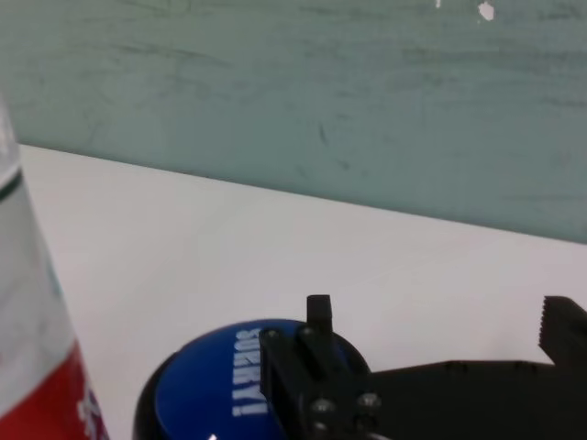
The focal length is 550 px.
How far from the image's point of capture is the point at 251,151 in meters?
0.418

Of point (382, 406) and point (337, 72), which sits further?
point (337, 72)

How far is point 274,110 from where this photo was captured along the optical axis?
0.389m

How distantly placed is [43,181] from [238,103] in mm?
198

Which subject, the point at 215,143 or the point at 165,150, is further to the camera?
the point at 165,150

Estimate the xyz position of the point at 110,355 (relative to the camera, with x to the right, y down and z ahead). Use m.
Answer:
(-0.088, 0.059, 0.257)

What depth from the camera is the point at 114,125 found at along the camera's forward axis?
496 millimetres

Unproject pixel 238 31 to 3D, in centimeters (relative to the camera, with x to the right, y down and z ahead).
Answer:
(-4.2, -13.2, 37.7)

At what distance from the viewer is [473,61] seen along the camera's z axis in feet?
0.987

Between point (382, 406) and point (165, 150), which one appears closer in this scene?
point (382, 406)

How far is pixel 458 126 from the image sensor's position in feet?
1.053

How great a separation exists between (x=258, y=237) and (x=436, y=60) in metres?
0.148

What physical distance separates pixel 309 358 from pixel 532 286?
181 millimetres

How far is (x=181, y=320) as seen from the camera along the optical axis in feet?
0.908

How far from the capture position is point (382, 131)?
0.349m

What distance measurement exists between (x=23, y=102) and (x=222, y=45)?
282 mm

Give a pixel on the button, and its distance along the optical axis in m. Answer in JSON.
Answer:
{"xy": [230, 389], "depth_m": 0.169}

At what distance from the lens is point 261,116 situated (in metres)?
0.398
